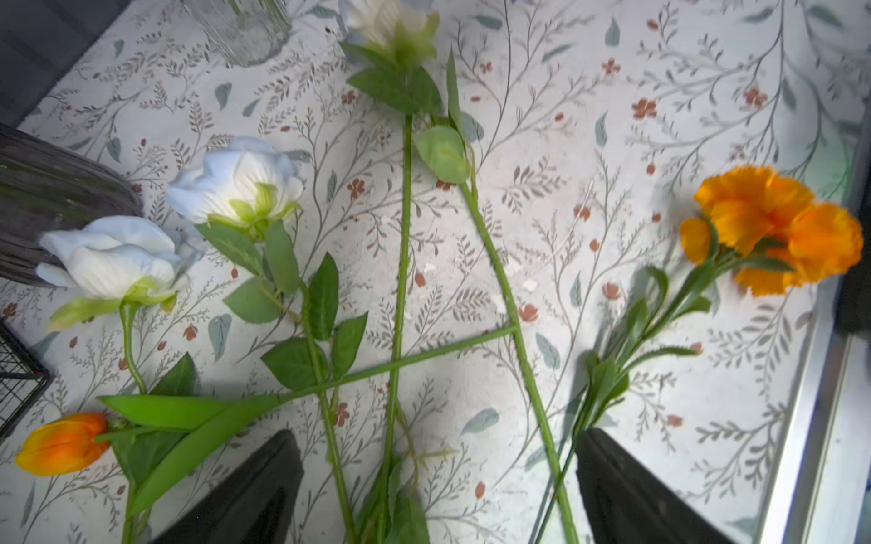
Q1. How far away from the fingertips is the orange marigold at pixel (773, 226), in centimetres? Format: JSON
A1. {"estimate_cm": 21.1}

